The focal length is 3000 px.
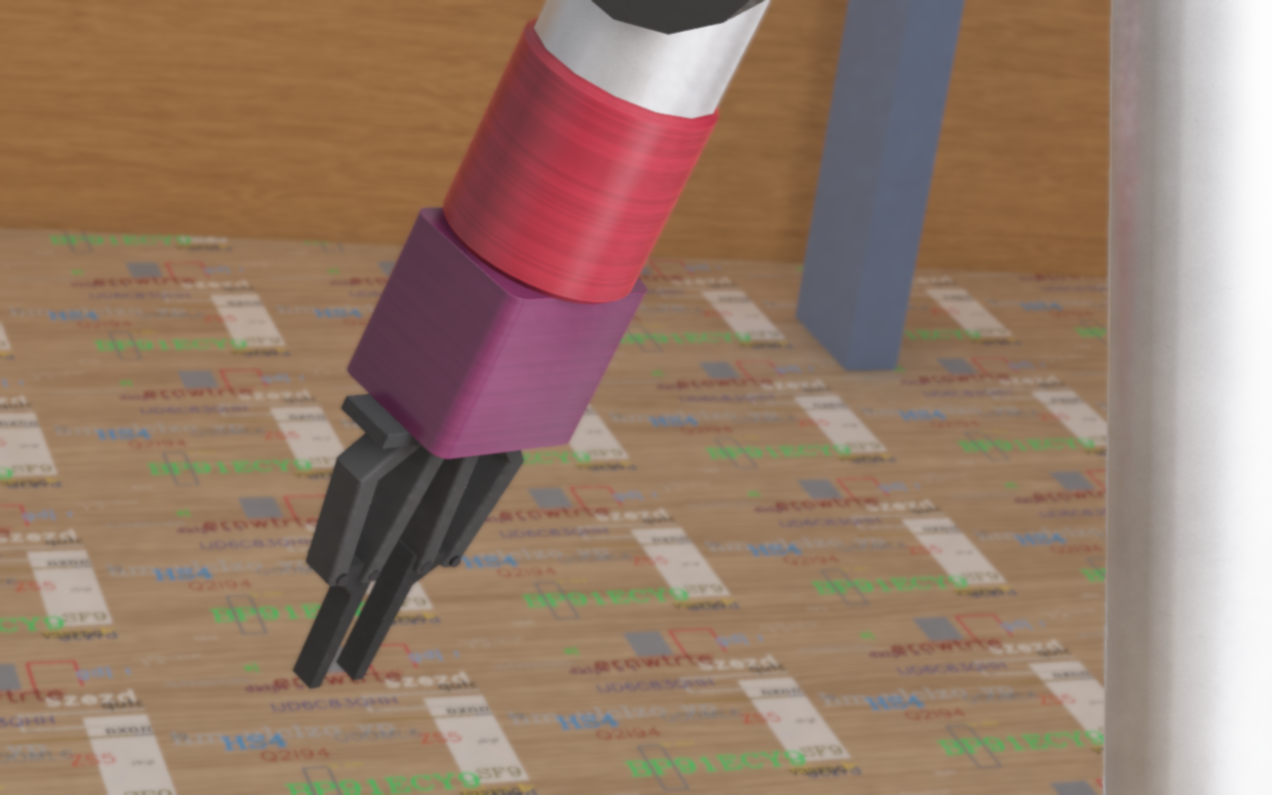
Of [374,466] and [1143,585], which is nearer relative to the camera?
[1143,585]

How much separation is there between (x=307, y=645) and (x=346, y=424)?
8.934ft

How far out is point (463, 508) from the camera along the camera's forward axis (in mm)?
1054

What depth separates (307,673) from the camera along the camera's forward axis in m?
1.050

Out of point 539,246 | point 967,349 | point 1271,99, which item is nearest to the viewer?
point 1271,99

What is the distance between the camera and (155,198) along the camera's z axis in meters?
4.225

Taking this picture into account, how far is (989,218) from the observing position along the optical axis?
4525 mm

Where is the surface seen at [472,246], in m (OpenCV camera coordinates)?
(-0.052, -0.048, 0.958)

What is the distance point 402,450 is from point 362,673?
0.112 meters

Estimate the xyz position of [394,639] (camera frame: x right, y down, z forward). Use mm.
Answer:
(-264, 264, 3275)

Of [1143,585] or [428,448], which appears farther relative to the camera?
[428,448]

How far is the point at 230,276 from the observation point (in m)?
4.146

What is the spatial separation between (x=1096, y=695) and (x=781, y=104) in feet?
4.236

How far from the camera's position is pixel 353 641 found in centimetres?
106.5

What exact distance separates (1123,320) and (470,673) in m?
2.404

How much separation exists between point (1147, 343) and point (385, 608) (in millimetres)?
317

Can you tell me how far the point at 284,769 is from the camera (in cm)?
300.2

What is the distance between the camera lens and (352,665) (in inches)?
41.97

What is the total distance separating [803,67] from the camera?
14.284 feet

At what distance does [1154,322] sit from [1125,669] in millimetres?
112

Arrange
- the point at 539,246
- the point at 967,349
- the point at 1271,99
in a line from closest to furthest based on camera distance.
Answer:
the point at 1271,99 < the point at 539,246 < the point at 967,349

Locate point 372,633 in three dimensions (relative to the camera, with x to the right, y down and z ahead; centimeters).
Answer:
(-9.3, 8.3, 105.9)

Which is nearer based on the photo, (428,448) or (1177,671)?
(1177,671)
